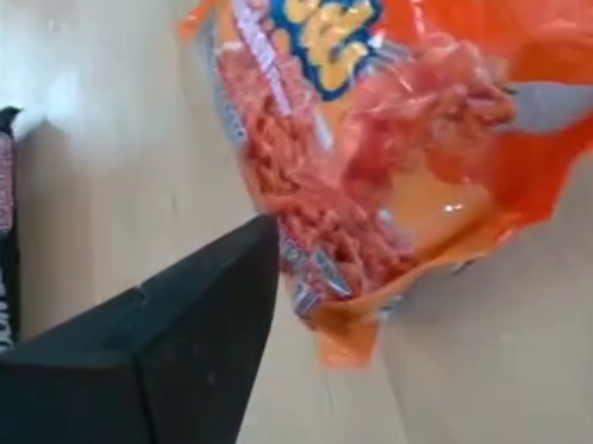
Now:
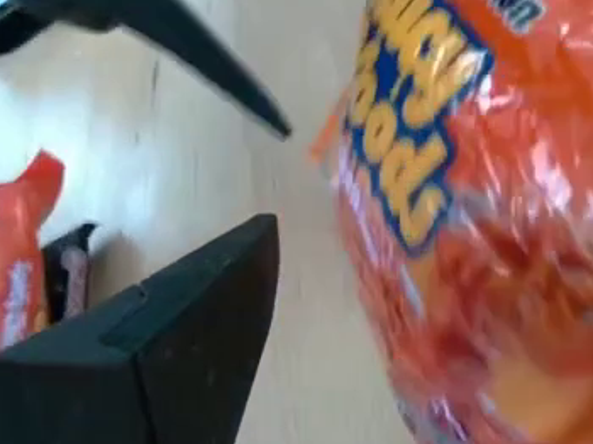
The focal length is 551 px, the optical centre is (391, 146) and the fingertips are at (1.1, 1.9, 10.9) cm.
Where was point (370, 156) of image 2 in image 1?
[291, 18]
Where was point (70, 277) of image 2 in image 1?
out of view
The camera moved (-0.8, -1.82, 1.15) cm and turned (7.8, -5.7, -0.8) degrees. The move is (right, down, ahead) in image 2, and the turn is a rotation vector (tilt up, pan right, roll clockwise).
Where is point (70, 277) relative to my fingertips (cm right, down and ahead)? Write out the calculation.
Match in image 1: out of view, so can't triangulate
Depth ≈ 21.1 cm
Right of the camera = (x − centre x) × depth ÷ focal length = (70 − 391) × 21.1 ÷ 551 = -12.3 cm
Down from the camera = (y − centre y) × depth ÷ focal length = (277 − 146) × 21.1 ÷ 551 = 5.0 cm
Offset = (right, down, depth) − fingertips = (-12.3, 5.0, 21.1) − (1.1, 1.9, 10.9) = (-13.4, 3.1, 10.2) cm
Between the fingers? no
